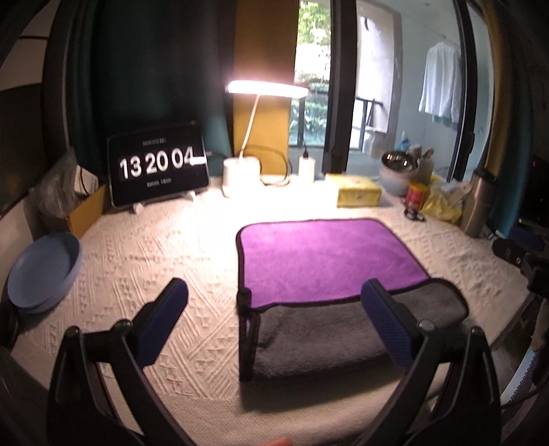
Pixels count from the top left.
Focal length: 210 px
Q1. Looking at this photo, what's the depth of point (299, 94)? Give it in inches. Format: JSON
A1. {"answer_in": 13.8}

Q2. Distance from camera to point (254, 98) minus distance to point (373, 272): what is it? Give it in inches. Format: JSON
A2. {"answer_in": 6.1}

Q3. How much more distant than point (433, 302) is point (194, 186)? Give it in inches. Format: JSON
A3. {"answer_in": 10.6}

Q4. Is point (148, 90) more in the foreground than point (335, 99)? Format: JSON
A4. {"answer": true}

Q5. Judging from the image, how far is point (433, 302) from point (299, 94)? Give it in inches. Format: JSON
A5. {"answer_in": 16.5}

Q6. Distance between point (373, 272) and point (335, 99) please
Give it in inches. Format: JSON
A6. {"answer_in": 22.7}

Q7. how far is point (148, 90) from point (194, 186) in real life
Give it in inches. Format: JSON
A7. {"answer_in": 11.5}

